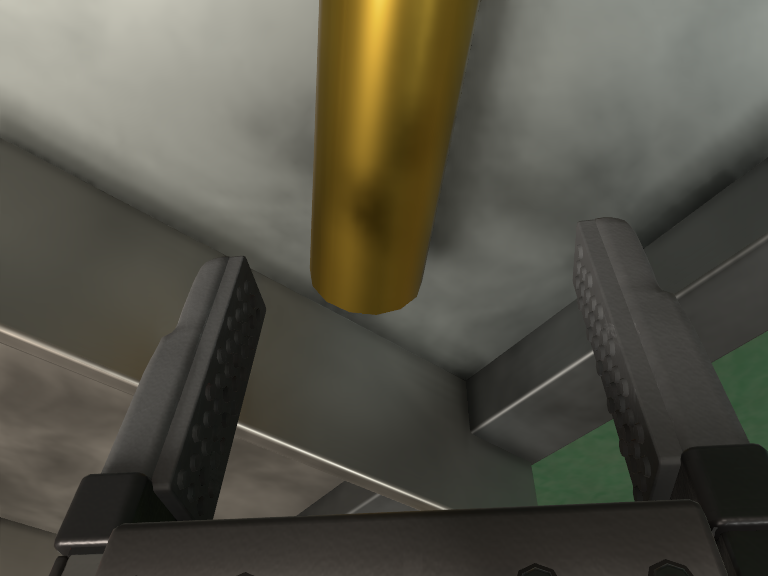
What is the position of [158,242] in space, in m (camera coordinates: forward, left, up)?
(0.216, 0.081, 0.016)

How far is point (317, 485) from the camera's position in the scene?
0.336m

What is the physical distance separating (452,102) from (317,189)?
0.155 feet

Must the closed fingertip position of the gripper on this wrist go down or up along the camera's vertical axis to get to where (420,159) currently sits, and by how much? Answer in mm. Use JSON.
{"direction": "up", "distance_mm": 30}

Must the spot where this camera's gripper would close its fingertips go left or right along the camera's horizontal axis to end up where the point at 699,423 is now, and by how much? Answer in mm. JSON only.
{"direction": "right", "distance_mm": 37}

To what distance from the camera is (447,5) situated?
134 mm

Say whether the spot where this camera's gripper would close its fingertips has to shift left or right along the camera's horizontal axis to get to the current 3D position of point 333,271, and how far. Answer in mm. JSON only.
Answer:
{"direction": "left", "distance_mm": 22}

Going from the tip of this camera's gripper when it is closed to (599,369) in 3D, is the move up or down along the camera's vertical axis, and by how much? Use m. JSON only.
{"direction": "down", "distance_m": 0.019}

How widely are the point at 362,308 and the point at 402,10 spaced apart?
9.4 centimetres

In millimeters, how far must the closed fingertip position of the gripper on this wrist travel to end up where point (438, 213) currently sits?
91

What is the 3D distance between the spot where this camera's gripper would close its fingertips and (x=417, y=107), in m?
0.045

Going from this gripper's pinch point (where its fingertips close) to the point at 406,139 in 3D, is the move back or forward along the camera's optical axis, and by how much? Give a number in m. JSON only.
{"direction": "forward", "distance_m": 0.025}

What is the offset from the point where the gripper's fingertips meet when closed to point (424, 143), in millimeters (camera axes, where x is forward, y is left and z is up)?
(28, -5, 34)

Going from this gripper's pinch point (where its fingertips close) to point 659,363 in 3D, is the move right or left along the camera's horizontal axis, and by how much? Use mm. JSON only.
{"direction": "right", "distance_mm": 36}

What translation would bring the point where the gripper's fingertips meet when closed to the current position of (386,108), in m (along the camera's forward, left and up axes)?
(0.018, 0.005, 0.040)

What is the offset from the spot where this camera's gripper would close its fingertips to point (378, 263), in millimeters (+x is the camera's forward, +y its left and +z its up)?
(53, 7, 3)

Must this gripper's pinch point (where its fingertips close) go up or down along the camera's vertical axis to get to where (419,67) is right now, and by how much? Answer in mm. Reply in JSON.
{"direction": "up", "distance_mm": 48}

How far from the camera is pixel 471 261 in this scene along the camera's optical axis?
232 millimetres

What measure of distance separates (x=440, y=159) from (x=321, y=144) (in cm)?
3.3

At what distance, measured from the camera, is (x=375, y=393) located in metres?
0.237
